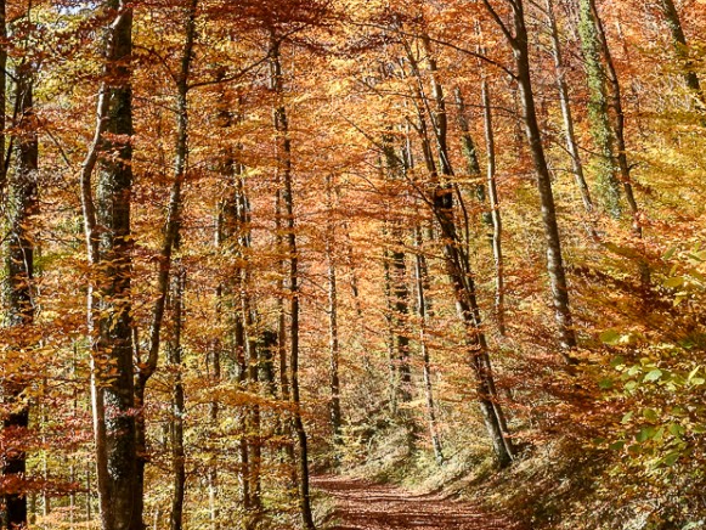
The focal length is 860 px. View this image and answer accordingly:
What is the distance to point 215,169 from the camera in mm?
13321

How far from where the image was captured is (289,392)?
670 inches

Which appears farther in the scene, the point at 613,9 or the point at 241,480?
the point at 613,9

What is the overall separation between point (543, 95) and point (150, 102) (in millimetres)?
20242

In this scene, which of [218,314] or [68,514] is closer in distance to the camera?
[218,314]

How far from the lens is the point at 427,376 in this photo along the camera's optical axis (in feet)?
87.7

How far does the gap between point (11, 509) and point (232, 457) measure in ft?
32.6

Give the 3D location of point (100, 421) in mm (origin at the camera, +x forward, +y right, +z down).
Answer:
(9035, -2722, 1678)

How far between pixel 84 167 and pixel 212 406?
885 cm

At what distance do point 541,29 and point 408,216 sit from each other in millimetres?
10108

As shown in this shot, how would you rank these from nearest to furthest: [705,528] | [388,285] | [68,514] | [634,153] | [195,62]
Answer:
[705,528] → [195,62] → [634,153] → [68,514] → [388,285]

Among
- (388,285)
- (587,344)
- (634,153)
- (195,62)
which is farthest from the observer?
(388,285)

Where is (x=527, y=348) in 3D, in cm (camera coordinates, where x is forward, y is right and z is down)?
(2146, 381, 185)

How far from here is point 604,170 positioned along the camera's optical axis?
72.6ft

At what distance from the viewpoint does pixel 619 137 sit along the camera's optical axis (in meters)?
20.7

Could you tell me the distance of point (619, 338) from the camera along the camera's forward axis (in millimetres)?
6882

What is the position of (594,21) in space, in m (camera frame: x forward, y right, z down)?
(19.38, 4.93, -5.22)

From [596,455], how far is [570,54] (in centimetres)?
1707

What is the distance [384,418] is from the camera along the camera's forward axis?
104 feet

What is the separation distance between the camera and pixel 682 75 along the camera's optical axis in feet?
43.1

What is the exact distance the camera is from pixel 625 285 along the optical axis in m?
7.70

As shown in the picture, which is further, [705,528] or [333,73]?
[333,73]

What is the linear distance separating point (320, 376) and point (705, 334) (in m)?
21.6
